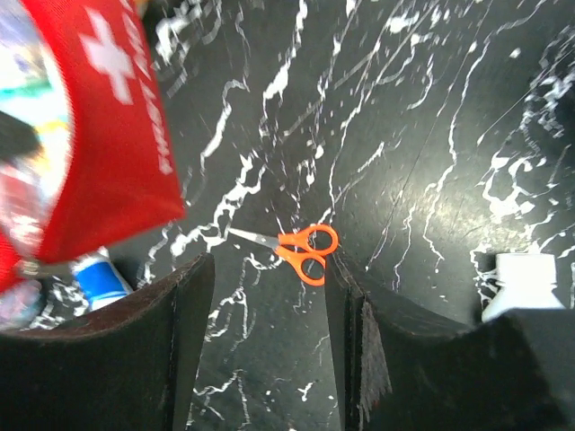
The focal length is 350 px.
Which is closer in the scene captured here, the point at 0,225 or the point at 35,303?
the point at 0,225

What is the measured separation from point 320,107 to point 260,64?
67mm

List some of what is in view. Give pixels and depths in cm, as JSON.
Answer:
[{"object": "scissors", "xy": [289, 239], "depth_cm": 27.8}]

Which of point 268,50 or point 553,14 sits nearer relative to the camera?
point 553,14

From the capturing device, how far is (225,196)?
0.299m

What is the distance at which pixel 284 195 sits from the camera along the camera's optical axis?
282mm

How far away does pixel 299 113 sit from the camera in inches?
11.08

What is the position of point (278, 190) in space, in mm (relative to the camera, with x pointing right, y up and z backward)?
(-7, 22, -284)

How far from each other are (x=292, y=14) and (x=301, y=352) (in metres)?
0.271

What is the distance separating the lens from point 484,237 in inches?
9.25

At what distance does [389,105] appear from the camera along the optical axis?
0.851 feet

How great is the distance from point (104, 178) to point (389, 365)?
0.138 m

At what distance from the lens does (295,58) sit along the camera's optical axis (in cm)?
28.5

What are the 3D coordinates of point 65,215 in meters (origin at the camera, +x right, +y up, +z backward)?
(-0.090, 0.001, -0.142)

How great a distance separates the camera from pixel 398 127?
25.7 centimetres

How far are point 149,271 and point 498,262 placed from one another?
27.7cm

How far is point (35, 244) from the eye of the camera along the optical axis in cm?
14.8

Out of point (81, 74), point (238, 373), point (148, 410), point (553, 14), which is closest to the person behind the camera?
point (148, 410)
